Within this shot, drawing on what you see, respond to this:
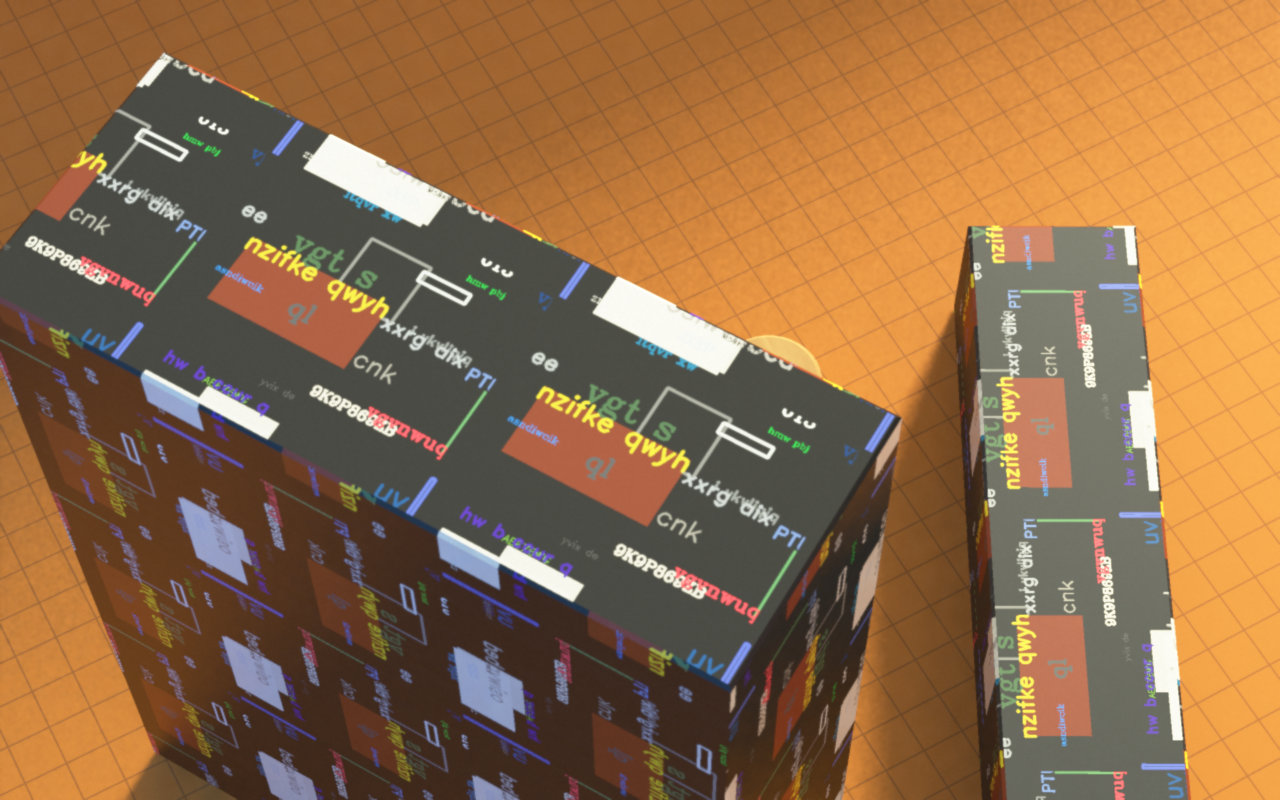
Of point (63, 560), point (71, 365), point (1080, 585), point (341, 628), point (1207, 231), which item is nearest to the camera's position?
point (71, 365)

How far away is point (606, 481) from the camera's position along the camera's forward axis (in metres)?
0.465

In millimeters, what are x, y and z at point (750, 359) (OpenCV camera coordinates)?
(19, -7, 477)

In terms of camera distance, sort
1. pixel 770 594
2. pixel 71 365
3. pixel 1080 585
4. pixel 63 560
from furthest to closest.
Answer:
pixel 63 560 → pixel 1080 585 → pixel 71 365 → pixel 770 594

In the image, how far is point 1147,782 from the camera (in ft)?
2.034

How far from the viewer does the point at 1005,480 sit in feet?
2.159

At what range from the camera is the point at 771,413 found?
1.547ft

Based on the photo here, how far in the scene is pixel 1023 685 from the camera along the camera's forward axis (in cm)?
63.2

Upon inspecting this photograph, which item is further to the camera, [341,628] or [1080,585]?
[1080,585]

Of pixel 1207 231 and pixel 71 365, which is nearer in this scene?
pixel 71 365

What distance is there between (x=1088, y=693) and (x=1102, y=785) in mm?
22

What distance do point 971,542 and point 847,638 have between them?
0.163 meters

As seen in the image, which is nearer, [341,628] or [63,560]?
[341,628]

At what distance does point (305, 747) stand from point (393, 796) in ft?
0.074

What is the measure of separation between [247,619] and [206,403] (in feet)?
0.286

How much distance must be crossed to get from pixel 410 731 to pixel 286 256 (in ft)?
0.364

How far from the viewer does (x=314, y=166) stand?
497 millimetres

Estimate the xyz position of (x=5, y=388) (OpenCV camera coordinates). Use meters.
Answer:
(-0.163, -0.003, 0.717)

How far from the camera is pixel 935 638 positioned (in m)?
0.681

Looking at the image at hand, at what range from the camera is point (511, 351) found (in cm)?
47.8

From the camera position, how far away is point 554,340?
18.86 inches

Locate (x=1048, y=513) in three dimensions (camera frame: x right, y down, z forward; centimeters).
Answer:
(9.6, 2.7, 65.4)

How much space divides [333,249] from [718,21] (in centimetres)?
30.7
